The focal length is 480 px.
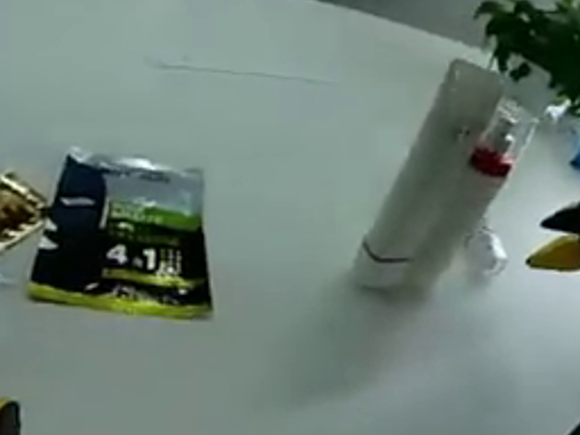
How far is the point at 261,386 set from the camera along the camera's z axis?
0.268 meters

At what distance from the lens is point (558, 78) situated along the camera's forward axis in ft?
3.077

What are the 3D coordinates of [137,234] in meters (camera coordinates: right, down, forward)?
(-0.108, 0.012, 0.327)

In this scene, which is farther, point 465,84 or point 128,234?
point 128,234

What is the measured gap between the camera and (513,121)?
0.996 ft

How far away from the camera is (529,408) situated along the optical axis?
311mm

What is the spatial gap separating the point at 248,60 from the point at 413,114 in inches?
10.76

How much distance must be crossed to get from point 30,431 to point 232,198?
0.254m

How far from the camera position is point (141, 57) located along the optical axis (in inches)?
22.44

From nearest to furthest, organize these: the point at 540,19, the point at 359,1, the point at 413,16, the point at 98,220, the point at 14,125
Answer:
the point at 98,220 → the point at 14,125 → the point at 540,19 → the point at 413,16 → the point at 359,1

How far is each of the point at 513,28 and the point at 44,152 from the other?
1.047 metres

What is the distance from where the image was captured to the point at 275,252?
366 millimetres

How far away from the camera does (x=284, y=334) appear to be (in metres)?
0.305

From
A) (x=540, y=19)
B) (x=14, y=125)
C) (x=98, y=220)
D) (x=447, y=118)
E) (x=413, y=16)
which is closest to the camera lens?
(x=447, y=118)

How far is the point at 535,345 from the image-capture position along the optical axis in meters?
0.373

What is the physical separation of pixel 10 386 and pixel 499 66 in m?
1.121

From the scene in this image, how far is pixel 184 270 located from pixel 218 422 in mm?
111

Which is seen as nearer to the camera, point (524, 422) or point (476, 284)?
point (524, 422)

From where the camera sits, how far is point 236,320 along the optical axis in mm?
302

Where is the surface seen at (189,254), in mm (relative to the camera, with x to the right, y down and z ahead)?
(-70, 26, 329)

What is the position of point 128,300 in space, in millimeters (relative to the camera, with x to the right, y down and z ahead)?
(-100, 52, 282)

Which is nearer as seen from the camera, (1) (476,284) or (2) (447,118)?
(2) (447,118)

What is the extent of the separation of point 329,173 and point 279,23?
0.545 m
